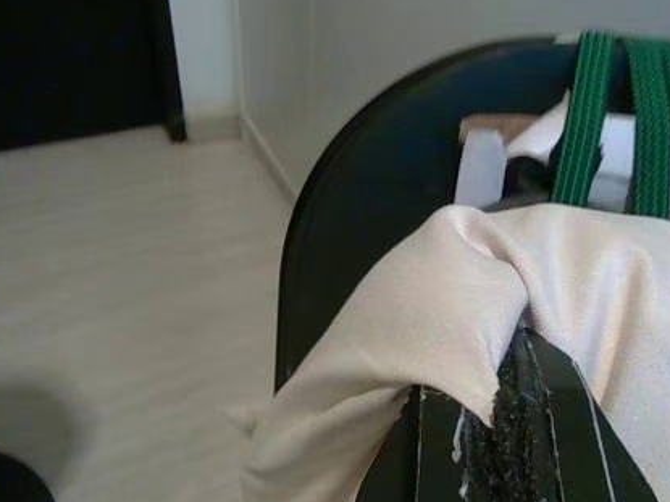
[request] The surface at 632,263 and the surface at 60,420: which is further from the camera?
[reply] Probably the surface at 60,420.
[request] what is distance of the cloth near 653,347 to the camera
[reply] About 10.3 centimetres from the camera.
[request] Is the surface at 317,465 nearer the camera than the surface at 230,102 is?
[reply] Yep
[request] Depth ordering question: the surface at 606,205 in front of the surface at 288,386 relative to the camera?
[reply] Nope
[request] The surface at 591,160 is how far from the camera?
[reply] It's roughly 25.7 centimetres from the lens.
